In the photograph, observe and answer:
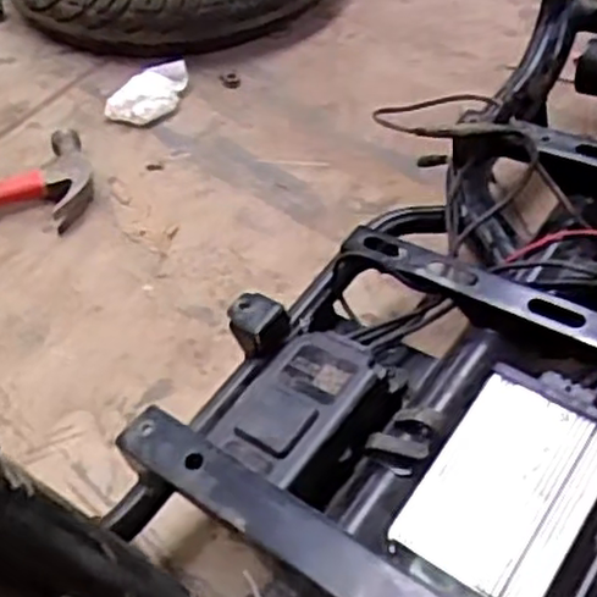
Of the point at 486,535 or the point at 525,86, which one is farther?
the point at 525,86

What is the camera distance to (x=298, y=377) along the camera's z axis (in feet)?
1.47

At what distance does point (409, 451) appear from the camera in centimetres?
42.0

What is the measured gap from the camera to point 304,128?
71.9 cm

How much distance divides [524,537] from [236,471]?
13.0cm

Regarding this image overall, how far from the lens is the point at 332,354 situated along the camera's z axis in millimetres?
454

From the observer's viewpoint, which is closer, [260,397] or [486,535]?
[486,535]

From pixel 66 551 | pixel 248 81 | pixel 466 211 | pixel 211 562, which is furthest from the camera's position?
pixel 248 81

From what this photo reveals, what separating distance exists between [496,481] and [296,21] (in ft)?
1.88

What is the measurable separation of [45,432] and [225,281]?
0.17m

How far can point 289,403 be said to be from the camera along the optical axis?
43.5 centimetres

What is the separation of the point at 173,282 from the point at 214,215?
0.247 feet

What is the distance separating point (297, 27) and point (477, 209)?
1.252 ft

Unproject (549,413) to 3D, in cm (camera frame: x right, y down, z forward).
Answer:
(11.7, 5.3, 40.5)

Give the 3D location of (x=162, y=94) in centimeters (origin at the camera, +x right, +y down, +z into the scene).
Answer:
(-12.2, -18.4, 72.7)

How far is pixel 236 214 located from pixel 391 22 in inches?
13.17

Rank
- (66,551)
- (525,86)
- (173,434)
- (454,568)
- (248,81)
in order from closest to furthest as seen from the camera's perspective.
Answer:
(66,551) < (454,568) < (173,434) < (525,86) < (248,81)

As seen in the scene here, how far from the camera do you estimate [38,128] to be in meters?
0.71

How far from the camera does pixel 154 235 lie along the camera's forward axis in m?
0.63

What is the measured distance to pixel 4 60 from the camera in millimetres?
795

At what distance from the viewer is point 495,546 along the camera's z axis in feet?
1.21

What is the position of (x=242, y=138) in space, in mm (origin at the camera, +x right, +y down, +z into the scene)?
(-49, -140, 711)

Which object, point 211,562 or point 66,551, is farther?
point 211,562
